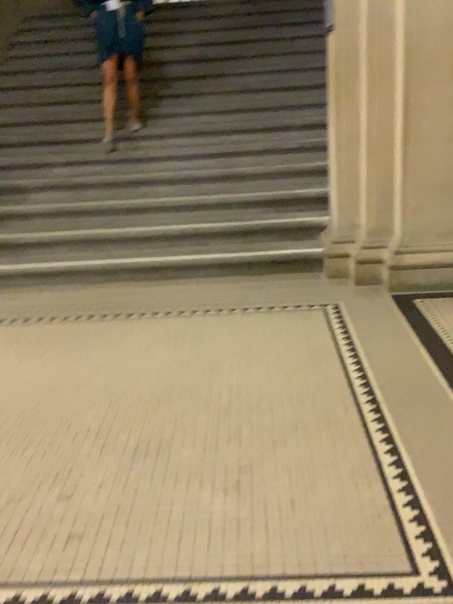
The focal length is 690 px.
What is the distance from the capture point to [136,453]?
2.64 m

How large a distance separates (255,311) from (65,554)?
2186mm

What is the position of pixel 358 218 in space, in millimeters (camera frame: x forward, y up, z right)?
(4455, 541, 856)

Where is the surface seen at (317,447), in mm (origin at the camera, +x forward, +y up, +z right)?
(2613, -542, 338)

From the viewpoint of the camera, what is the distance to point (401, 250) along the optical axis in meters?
4.30

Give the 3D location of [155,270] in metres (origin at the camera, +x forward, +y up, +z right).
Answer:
(4.96, 0.23, -0.51)

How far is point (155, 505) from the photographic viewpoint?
2.33 m

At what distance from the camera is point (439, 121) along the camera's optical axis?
4048mm

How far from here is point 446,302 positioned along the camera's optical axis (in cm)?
401

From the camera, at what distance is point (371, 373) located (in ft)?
10.5

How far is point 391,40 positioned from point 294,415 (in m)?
2.43

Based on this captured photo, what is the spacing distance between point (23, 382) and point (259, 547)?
1705 mm

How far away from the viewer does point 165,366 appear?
3.44 meters

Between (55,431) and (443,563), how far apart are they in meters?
1.58

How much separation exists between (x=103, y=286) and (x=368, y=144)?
6.51 ft

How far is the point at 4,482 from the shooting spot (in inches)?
98.4

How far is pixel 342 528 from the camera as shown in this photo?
7.08ft

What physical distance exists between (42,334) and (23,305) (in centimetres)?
46
